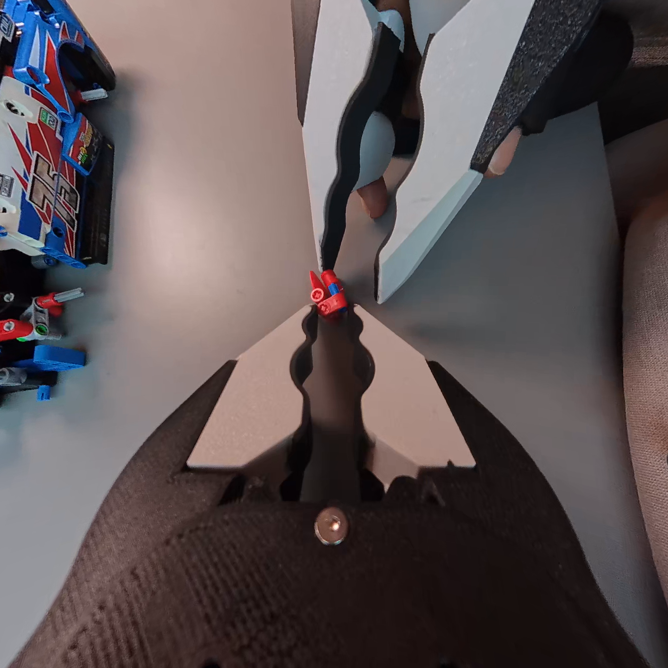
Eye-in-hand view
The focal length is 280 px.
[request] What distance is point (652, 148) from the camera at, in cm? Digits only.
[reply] 16.7
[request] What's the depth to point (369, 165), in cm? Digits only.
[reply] 14.1
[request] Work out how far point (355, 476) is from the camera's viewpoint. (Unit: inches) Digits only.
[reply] 5.3
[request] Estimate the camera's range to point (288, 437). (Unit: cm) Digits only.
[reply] 7.0
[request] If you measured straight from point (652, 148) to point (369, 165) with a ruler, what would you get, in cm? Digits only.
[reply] 17.5
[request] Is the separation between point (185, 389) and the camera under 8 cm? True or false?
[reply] false
